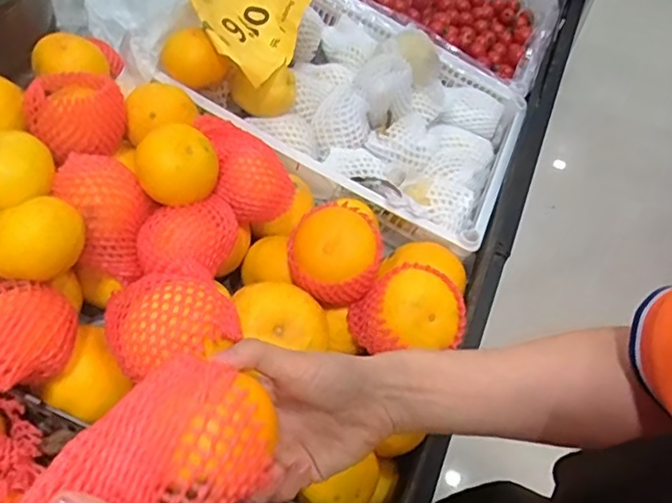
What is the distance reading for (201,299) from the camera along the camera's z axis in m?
0.43

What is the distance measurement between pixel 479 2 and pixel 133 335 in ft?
2.48

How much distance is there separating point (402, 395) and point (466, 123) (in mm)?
472

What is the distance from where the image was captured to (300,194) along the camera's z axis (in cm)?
60.4

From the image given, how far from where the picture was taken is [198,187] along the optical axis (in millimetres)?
496

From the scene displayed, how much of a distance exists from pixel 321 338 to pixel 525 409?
0.19 metres

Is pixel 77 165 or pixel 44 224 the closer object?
pixel 44 224

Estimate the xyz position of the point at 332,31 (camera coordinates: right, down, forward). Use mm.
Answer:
(-5, -289, 761)

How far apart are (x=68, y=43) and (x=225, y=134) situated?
172 mm

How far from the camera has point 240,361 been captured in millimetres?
306

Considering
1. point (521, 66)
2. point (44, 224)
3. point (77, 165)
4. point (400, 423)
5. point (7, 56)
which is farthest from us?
point (521, 66)

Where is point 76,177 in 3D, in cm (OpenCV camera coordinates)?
(-20.8, -6.0, 46.4)

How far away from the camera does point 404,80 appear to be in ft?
2.13

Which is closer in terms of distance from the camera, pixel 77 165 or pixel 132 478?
pixel 132 478

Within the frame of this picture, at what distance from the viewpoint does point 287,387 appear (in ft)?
1.07

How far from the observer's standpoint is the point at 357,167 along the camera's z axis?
0.65 meters

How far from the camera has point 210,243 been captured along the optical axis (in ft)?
1.57

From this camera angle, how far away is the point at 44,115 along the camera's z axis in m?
0.48

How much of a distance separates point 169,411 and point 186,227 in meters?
0.23

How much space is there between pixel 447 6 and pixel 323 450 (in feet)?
2.47

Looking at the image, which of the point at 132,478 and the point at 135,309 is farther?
the point at 135,309

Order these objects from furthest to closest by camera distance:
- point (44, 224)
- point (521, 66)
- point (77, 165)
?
1. point (521, 66)
2. point (77, 165)
3. point (44, 224)

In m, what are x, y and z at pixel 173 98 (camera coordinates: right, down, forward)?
(-0.148, -0.139, 0.528)
